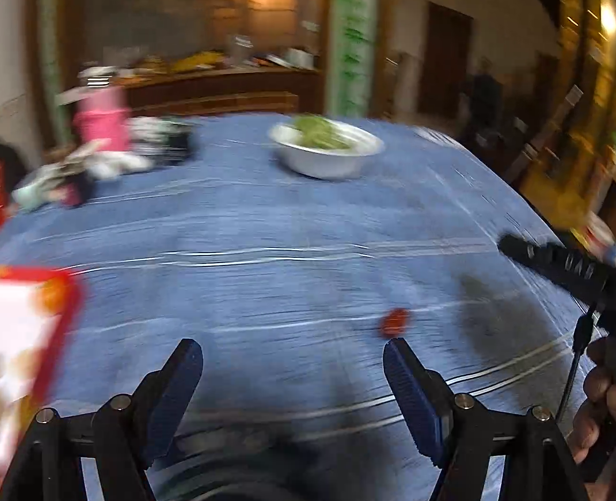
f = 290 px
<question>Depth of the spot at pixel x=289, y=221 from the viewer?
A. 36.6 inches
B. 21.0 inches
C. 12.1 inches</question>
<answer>C</answer>
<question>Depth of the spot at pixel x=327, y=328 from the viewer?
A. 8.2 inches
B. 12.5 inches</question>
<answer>A</answer>
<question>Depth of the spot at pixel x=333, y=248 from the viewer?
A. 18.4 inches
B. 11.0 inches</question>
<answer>B</answer>
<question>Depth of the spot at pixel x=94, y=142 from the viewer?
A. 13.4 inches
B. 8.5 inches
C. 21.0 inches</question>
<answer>A</answer>
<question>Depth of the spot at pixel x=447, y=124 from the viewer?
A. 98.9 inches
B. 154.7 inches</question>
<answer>B</answer>
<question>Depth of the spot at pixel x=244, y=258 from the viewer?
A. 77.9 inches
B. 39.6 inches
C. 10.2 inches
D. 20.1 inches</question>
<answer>C</answer>
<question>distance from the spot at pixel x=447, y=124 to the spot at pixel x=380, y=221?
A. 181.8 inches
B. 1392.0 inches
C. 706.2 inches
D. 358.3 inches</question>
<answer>A</answer>
